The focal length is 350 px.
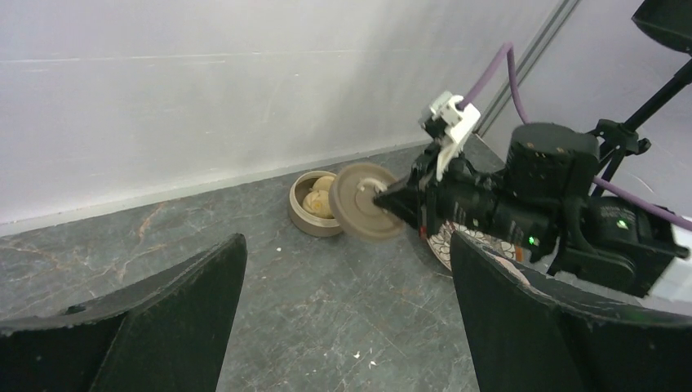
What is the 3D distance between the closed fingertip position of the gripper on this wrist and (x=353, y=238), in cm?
48.5

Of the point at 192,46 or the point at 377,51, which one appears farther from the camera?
the point at 377,51

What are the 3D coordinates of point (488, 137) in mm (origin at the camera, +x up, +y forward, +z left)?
(166, 985, -383)

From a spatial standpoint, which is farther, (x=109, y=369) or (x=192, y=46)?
(x=192, y=46)

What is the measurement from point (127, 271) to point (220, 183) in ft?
0.67

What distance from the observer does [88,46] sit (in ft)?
1.29

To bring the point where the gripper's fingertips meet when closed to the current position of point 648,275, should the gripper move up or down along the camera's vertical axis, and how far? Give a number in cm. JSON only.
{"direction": "down", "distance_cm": 4.7}

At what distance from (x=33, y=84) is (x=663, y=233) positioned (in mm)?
646

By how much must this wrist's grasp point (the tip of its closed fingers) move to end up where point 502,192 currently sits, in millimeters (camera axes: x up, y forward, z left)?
(23, 195, -149)

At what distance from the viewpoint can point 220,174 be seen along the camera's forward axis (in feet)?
2.08

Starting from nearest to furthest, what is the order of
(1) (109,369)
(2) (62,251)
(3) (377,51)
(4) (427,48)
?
(1) (109,369)
(2) (62,251)
(3) (377,51)
(4) (427,48)

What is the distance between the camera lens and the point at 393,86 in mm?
697

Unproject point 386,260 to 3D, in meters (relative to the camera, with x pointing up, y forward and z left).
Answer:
(-0.111, 0.621, -0.061)

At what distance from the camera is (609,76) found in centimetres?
71.7

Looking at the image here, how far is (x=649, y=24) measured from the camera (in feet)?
1.06

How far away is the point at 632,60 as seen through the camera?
2.227 ft

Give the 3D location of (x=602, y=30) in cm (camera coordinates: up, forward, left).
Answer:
(33.7, 70.9, -50.9)

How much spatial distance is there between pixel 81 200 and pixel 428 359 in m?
0.58

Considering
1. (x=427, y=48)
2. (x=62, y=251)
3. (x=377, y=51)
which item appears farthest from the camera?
(x=427, y=48)

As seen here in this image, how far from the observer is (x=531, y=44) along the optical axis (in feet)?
2.66

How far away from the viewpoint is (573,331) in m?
0.07

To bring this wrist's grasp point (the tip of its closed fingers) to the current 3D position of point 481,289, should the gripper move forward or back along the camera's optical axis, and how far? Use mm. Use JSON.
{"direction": "back", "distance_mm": 37}

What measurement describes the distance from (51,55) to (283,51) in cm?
27.2

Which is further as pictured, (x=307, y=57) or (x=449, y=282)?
(x=449, y=282)

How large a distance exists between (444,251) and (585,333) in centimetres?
60.7

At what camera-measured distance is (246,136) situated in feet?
1.99

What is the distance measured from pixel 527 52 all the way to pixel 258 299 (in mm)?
798
